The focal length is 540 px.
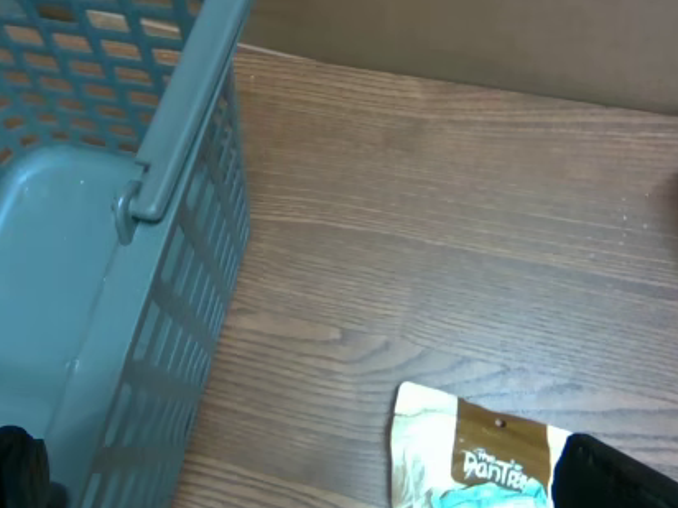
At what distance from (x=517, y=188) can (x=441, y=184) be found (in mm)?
64

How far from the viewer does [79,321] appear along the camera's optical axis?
0.420m

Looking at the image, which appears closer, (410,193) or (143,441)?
(143,441)

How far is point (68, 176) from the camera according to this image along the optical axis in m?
0.464

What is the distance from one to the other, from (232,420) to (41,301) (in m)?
0.188

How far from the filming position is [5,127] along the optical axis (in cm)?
41.7

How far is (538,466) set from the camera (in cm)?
38.1

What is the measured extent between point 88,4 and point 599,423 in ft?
1.457

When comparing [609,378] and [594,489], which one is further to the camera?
[609,378]

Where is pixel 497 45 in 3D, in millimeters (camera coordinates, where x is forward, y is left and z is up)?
(472, -134, 177)

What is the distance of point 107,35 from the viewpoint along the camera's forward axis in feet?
1.001

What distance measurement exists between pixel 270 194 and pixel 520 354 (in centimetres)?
24.7

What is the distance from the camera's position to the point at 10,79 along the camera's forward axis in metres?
0.384

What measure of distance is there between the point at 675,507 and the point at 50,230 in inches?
18.88

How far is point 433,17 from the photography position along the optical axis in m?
0.458

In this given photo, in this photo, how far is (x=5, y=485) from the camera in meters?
0.081

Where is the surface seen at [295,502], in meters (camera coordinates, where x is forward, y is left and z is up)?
(0.390, 0.033, -0.185)

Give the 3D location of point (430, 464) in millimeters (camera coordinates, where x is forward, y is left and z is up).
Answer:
(371, -62, -146)

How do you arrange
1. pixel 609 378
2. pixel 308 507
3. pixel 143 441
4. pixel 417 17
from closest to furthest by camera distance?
pixel 143 441, pixel 308 507, pixel 609 378, pixel 417 17

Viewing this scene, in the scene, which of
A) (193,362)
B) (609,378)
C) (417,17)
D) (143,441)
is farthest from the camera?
(417,17)

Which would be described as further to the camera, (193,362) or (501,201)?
(501,201)

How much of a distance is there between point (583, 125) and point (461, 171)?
11.9 cm

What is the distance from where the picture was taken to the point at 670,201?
47.4cm
